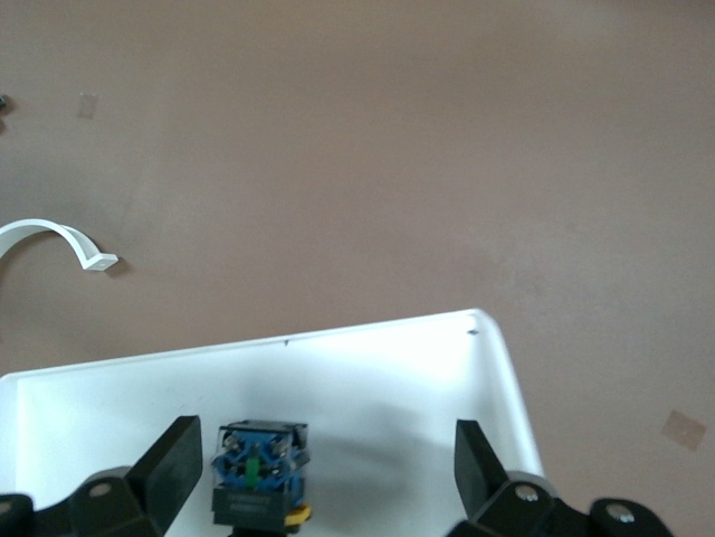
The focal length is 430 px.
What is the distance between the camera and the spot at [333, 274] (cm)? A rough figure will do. I'd estimate 44 cm.
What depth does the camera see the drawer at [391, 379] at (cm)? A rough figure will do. Its depth is about 21 cm.
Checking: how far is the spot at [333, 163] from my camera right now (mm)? 452 mm.
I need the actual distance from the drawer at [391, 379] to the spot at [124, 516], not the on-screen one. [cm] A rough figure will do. I'd say 13 cm.
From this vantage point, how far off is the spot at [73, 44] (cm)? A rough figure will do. It's about 52 cm away.
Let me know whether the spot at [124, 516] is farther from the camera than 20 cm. no
